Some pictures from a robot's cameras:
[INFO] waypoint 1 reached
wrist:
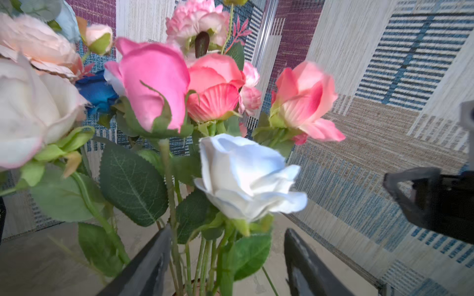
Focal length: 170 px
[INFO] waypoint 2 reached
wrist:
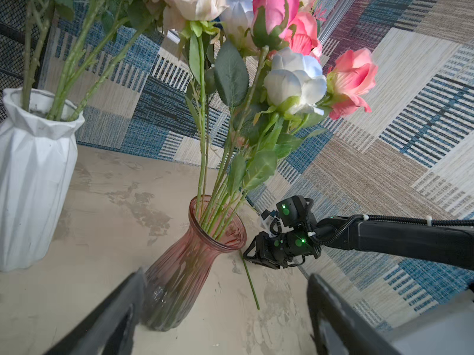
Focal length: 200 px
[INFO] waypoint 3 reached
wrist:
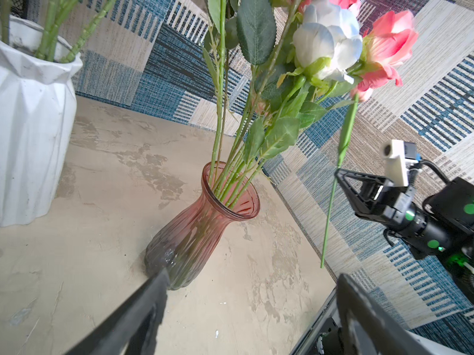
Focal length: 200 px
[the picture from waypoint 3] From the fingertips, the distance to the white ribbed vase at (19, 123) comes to 269 mm.
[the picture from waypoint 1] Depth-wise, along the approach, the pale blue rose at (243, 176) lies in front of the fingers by 15 mm.
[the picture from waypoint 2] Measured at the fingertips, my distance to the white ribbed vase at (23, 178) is 266 mm.
